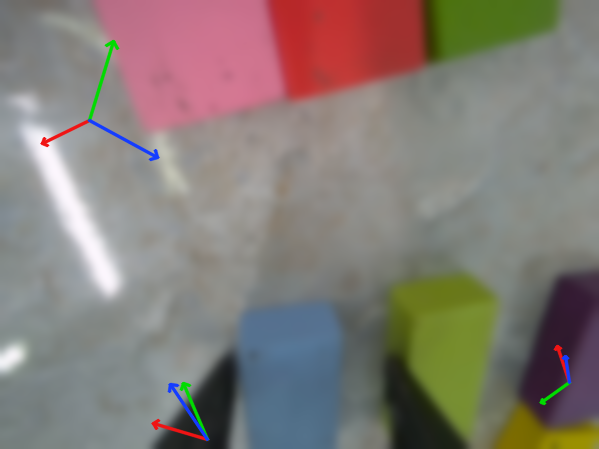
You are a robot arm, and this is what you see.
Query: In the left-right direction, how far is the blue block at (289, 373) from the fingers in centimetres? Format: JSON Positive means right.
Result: {"right_cm": -0.7}
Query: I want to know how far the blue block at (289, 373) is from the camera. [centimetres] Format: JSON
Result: {"result_cm": 7.9}
